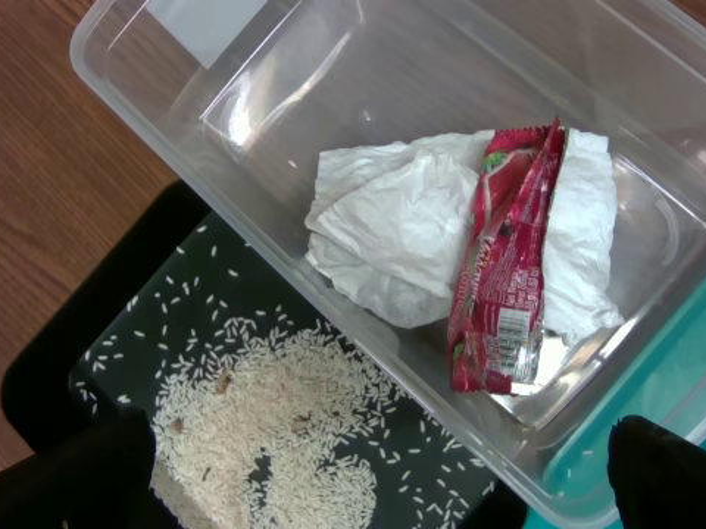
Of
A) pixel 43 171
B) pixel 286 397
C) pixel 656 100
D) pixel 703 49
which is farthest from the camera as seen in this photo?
pixel 43 171

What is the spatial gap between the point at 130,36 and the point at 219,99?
0.252 ft

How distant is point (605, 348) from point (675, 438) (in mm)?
210

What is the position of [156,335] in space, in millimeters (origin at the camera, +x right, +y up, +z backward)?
(-128, -47, -321)

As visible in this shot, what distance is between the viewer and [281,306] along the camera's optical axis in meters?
0.307

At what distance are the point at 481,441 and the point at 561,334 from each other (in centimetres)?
8.9

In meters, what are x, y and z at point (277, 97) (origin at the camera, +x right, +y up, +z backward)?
(-0.049, 0.109, -0.317)

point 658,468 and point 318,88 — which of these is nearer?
point 658,468

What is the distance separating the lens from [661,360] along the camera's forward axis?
260 millimetres

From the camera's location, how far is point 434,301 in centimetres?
23.6

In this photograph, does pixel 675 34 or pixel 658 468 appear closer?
pixel 658 468

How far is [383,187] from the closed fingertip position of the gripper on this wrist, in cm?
16.1

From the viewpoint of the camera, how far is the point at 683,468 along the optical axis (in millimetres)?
70

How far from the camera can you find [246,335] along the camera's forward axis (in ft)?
1.014

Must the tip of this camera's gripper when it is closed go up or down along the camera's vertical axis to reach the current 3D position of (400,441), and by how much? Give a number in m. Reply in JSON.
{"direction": "down", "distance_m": 0.073}

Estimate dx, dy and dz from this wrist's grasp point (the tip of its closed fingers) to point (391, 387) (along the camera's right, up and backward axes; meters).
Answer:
(0.019, -0.041, -0.195)

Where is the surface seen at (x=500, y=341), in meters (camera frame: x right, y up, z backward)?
(0.074, -0.039, -0.235)

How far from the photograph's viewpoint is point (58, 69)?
357 millimetres

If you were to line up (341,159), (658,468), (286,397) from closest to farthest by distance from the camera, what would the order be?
1. (658,468)
2. (341,159)
3. (286,397)

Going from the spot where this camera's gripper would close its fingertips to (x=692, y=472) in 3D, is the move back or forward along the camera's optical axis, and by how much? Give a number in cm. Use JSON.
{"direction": "back", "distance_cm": 2.7}

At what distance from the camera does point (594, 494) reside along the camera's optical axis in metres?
0.258

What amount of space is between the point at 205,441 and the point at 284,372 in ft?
0.223

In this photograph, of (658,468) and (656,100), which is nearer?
(658,468)

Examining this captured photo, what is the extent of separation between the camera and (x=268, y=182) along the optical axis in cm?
31.2

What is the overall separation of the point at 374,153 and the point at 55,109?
0.246m

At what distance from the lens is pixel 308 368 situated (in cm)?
30.0

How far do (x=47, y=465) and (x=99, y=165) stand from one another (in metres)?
0.319
